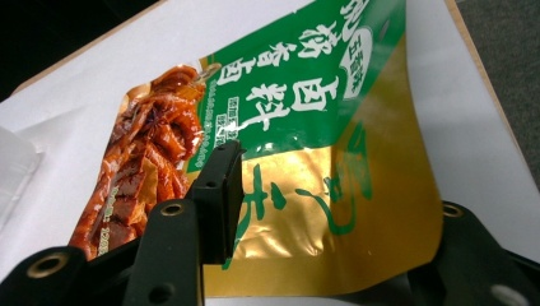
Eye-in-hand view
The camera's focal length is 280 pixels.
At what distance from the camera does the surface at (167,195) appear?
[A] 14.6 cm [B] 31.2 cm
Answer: [A]
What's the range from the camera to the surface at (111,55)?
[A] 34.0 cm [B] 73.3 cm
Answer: [A]
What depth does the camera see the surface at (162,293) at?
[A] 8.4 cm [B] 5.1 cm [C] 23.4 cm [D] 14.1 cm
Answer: [B]
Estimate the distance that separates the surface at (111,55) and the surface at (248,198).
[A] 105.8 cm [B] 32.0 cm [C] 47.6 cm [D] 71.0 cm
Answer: [B]
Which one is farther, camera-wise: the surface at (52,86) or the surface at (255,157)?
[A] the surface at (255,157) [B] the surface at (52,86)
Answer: [B]
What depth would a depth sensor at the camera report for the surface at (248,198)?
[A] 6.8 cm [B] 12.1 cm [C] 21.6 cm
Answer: [B]
